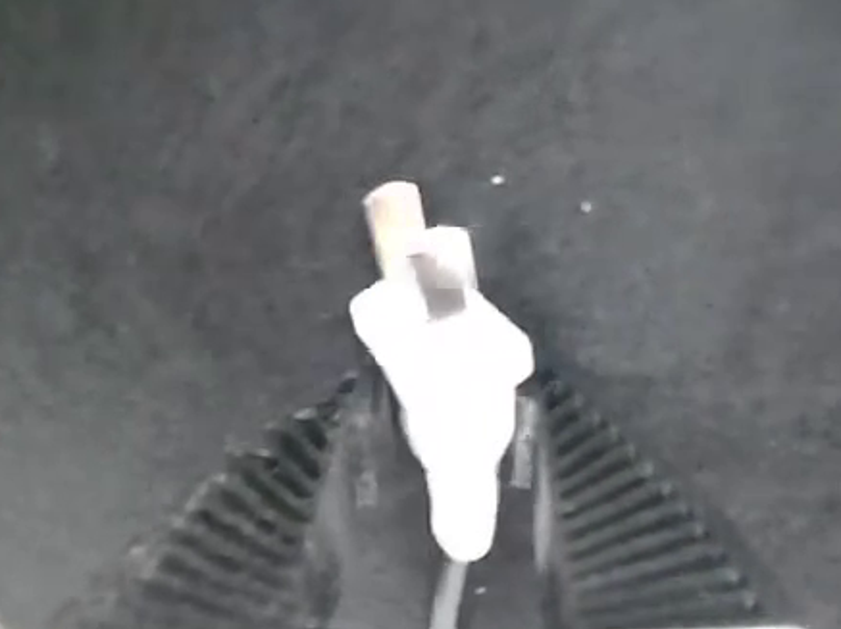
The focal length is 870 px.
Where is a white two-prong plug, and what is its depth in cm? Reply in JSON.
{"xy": [435, 358], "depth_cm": 10.8}
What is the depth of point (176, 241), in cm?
10.9
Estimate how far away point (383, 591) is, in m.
0.136
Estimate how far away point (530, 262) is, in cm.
10.9
